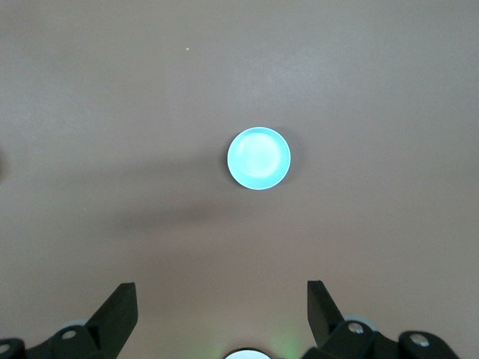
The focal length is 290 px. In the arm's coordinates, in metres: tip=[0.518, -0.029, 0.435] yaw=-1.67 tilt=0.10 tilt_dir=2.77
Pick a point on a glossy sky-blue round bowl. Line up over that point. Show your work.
Glossy sky-blue round bowl: pixel (259, 158)
Going straight down, the gripper lands at: (239, 164)
Gap right in the picture ~ 0.040 m
Gap up in the picture ~ 0.010 m
Picture right, in the arm's axes = (cos(yaw), sin(yaw)) = (cos(-1.67), sin(-1.67)) = (-0.099, -0.995)
Picture up, in the arm's axes = (-sin(yaw), cos(yaw)) = (0.995, -0.099)
Move = gap right * picture right + gap up * picture up = 0.040 * (-0.099, -0.995) + 0.010 * (0.995, -0.099) = (0.006, -0.041) m
New position = tip + move = (0.518, -0.029) + (0.006, -0.041) = (0.524, -0.070) m
Length of the move = sqrt(0.006**2 + (-0.041)**2) = 0.041 m
Lined up before moving (within 0.02 m)? 0.041 >= 0.02, so no
